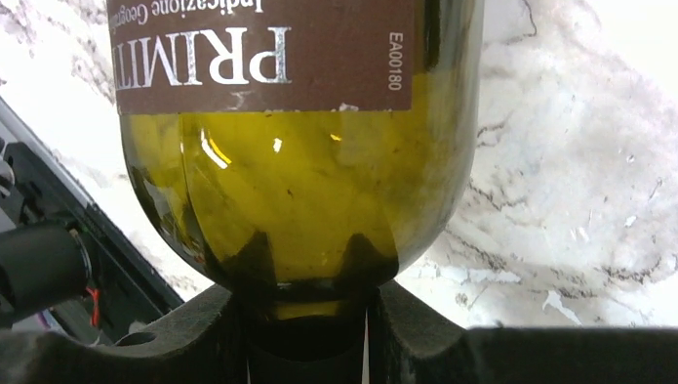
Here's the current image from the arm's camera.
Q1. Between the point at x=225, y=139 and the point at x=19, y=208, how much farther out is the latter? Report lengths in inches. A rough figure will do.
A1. Approximately 11 inches.

